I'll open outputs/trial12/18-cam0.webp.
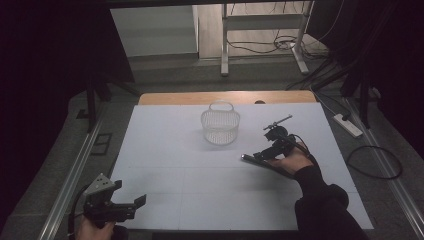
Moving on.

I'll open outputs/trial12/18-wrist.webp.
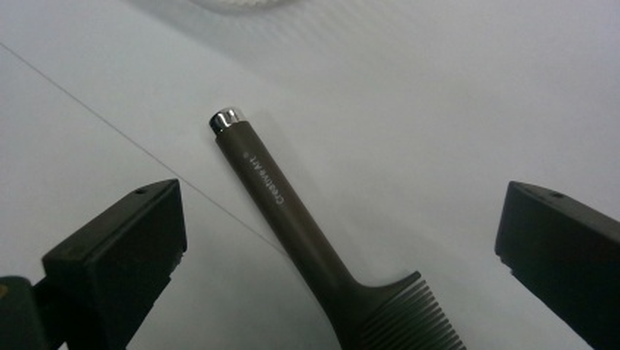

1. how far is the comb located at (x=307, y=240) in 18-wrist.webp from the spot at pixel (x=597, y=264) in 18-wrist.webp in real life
Just about 100 millimeters.
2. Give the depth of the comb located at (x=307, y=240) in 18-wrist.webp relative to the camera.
I'd estimate 144 millimeters.
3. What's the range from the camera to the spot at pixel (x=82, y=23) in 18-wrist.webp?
About 193 millimeters.
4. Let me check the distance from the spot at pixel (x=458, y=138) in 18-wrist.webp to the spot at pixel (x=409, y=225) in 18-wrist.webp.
The distance is about 51 millimeters.
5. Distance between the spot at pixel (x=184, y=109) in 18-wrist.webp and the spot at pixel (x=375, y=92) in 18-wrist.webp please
I get 104 millimeters.
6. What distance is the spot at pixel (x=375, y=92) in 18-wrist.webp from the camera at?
Roughly 169 millimeters.
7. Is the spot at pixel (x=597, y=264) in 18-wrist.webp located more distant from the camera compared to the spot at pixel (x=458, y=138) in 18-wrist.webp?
no
